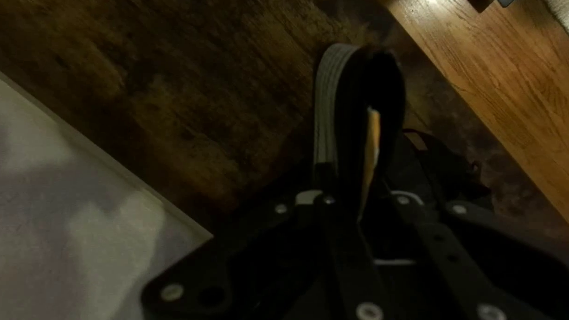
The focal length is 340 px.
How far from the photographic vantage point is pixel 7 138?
1.157ft

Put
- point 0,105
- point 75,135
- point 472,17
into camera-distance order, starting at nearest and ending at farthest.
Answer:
point 0,105, point 75,135, point 472,17

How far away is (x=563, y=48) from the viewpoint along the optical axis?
3.785 feet

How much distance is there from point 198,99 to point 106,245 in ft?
0.616

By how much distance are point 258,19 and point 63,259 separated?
1.011 ft

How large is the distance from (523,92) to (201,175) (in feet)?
4.082

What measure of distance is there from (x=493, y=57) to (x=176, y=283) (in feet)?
4.473

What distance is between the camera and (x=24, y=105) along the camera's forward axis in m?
0.397

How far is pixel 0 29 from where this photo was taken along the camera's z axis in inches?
15.18

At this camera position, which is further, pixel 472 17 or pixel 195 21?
pixel 472 17

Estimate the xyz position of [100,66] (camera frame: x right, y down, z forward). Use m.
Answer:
(-0.212, -0.108, 0.393)

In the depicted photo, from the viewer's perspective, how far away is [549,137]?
1253 mm

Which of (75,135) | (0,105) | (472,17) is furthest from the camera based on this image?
(472,17)

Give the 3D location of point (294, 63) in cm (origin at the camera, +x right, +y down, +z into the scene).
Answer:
(1.2, -11.0, 38.9)

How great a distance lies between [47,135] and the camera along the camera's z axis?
39.5 cm

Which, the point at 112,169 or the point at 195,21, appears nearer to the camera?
the point at 195,21

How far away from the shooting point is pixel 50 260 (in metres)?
0.303

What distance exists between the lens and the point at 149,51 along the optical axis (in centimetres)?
38.7

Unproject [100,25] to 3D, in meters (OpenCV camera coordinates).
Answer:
(-0.204, -0.149, 0.378)

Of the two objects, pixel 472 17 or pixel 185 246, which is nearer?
pixel 185 246

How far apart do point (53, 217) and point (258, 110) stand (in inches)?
9.35

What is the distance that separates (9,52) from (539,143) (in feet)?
5.034

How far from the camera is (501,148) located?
1.415ft
